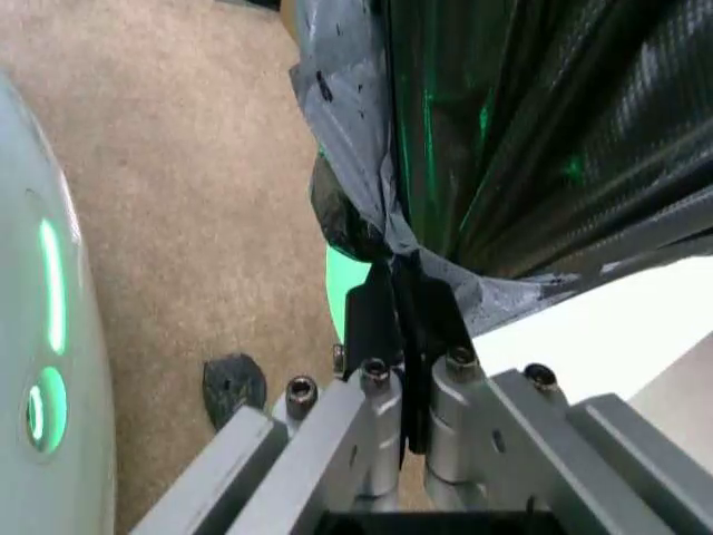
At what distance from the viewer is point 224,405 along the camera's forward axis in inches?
13.91

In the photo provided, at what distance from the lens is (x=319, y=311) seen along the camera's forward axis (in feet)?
1.504

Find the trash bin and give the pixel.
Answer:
(579, 323)

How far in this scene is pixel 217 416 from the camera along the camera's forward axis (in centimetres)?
35.1

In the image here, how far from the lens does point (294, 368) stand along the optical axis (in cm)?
41.6
